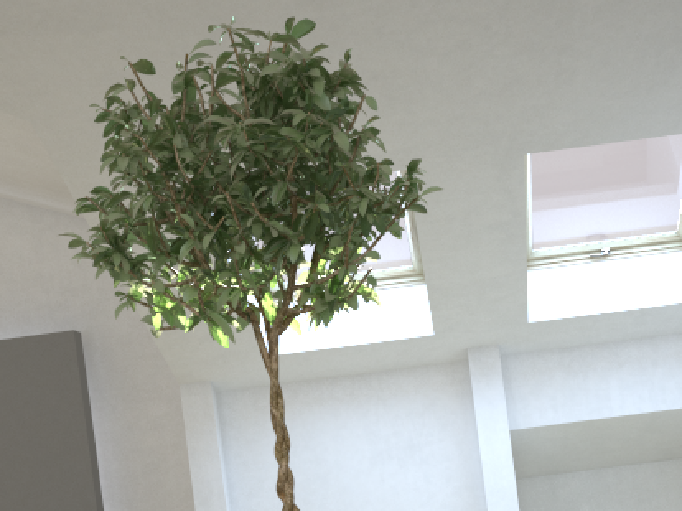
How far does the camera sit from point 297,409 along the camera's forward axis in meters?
9.50

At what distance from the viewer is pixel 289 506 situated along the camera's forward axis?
332 cm

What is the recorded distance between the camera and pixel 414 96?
22.9 feet

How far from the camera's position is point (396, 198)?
3.57 meters

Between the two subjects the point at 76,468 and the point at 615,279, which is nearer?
the point at 615,279

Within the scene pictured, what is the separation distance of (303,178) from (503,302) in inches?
211

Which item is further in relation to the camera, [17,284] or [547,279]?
[17,284]

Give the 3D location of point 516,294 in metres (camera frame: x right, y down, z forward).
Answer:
(1.04, 0.23, 8.72)

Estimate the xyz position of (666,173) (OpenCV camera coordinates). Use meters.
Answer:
(1.86, -0.46, 8.43)

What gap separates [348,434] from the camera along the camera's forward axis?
945cm

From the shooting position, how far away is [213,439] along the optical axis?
30.7ft

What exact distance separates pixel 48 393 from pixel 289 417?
1.81 metres

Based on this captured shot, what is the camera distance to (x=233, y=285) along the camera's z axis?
3.40 m

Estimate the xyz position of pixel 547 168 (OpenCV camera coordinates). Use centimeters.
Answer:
(116, -48, 830)

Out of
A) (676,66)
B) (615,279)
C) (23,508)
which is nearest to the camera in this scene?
(676,66)

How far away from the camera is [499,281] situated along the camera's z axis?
8.57 meters

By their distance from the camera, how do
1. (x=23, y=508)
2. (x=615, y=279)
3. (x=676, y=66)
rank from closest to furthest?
(x=676, y=66), (x=615, y=279), (x=23, y=508)

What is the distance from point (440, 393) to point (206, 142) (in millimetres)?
6279

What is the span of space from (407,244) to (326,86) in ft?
18.8

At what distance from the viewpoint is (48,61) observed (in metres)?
6.59

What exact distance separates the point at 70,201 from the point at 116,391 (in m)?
1.46

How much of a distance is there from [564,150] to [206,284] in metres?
4.96
